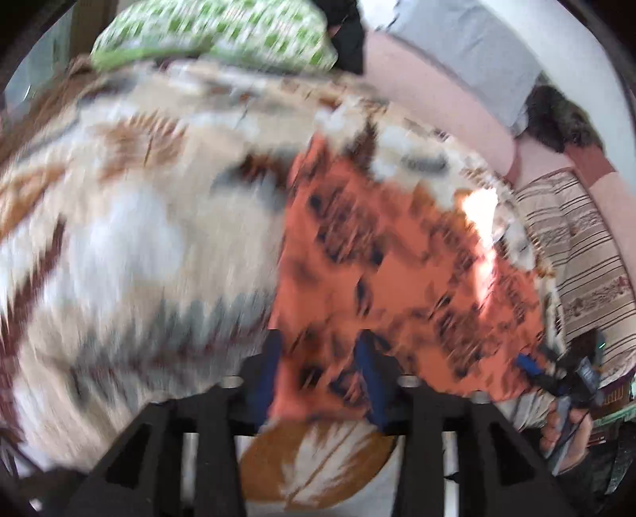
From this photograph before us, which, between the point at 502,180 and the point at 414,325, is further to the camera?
the point at 502,180

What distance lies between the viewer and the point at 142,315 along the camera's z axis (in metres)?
0.13

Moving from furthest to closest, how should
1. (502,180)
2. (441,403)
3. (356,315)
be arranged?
(502,180) > (356,315) > (441,403)

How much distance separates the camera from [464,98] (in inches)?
19.47

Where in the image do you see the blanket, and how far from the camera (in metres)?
(119, 238), 0.139 metres

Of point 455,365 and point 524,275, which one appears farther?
point 524,275

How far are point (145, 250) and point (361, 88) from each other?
0.59m

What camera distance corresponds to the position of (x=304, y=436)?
0.15 m

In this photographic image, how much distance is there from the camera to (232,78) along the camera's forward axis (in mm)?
290

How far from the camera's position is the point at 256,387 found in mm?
77

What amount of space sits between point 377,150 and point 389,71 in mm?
321

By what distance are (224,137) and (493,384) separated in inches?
16.73

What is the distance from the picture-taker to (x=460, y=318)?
224mm

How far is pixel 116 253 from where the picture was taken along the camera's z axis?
135mm

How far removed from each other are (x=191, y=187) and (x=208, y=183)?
0.058 ft

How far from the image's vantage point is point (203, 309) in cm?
15.4

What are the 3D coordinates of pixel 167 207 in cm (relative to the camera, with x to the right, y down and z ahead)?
(-12.0, -5.3, 16.5)

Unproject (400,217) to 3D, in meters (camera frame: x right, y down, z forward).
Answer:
(0.092, -0.063, 0.255)

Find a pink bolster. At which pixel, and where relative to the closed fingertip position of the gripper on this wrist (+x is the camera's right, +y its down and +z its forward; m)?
[437, 95], offset (0.333, -0.530, 0.349)
